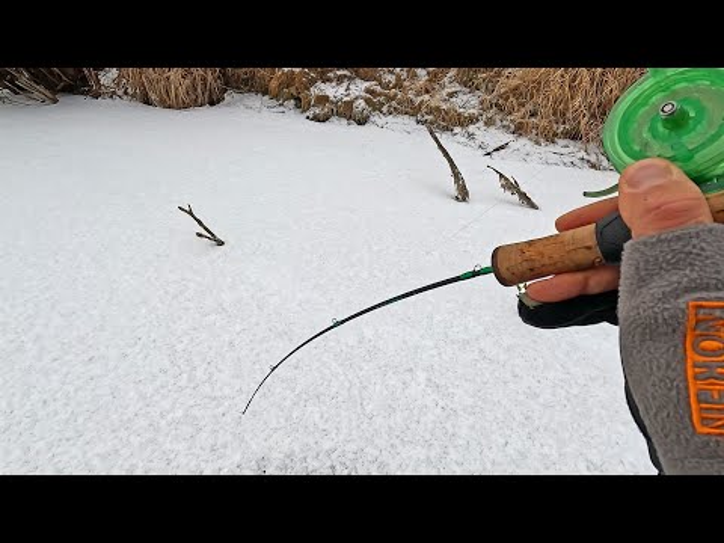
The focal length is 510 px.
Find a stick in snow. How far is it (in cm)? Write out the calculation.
Location: (453, 169)
Edge pixels: (429, 127), (466, 201)
Span in the image = sqrt((466 - 429)^2 + (201 - 127)^2) = 83 px
Actual span ≈ 30.0 cm
Depth = focal length * actual span / span in the image = 510 * 30.0 / 83 = 184.3 cm
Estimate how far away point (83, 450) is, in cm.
86.1
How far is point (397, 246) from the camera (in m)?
1.535
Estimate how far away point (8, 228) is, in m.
1.458
